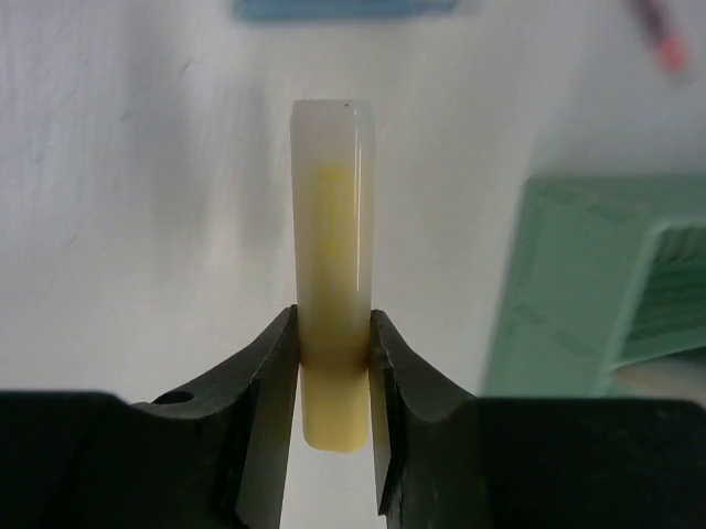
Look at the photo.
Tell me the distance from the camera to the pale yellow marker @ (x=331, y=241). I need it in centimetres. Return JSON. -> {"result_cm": 12.2}
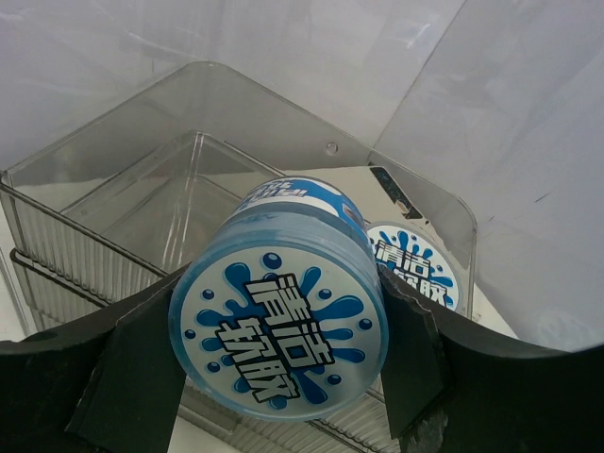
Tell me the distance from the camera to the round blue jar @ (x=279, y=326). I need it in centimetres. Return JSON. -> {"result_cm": 11.2}
